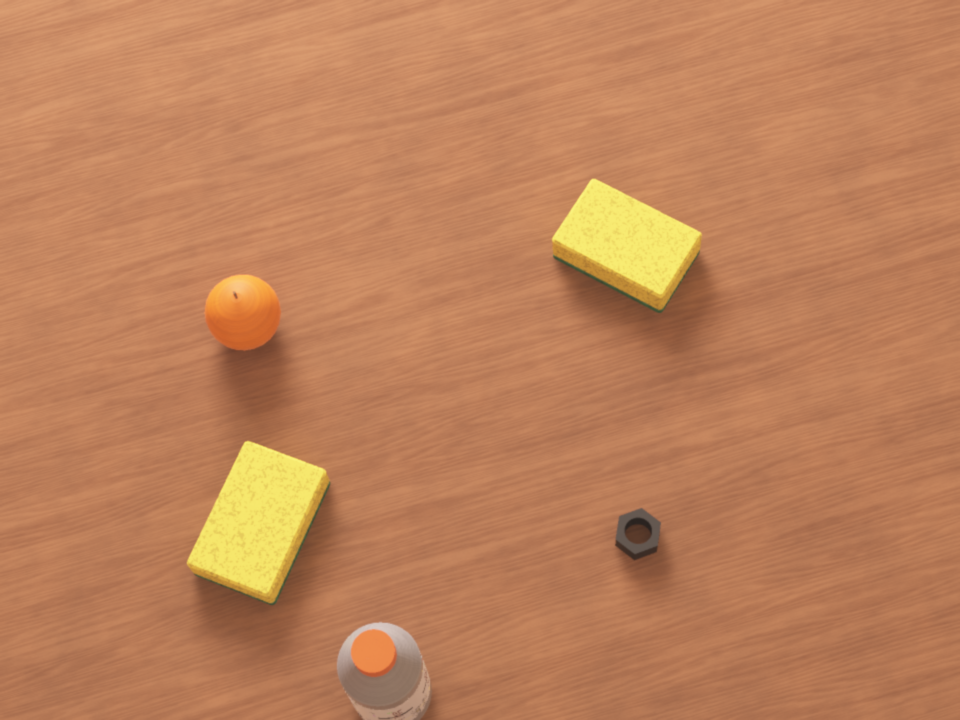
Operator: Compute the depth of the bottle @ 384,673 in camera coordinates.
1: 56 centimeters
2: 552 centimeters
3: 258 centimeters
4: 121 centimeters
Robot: 4: 121 centimeters
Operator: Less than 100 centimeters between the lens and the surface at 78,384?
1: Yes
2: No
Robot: 2: No
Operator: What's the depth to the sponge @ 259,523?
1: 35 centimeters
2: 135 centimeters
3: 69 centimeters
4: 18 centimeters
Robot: 2: 135 centimeters
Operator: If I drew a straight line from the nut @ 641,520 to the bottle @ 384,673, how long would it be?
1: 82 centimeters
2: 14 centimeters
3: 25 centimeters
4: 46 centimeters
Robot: 3: 25 centimeters
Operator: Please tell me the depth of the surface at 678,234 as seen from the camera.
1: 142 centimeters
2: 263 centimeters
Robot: 1: 142 centimeters
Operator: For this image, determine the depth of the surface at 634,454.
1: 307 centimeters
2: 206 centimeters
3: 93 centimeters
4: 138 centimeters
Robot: 4: 138 centimeters
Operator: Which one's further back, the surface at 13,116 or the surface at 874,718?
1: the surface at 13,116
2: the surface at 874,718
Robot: 1: the surface at 13,116
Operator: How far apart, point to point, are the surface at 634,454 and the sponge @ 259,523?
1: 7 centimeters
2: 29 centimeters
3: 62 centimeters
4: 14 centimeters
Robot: 2: 29 centimeters
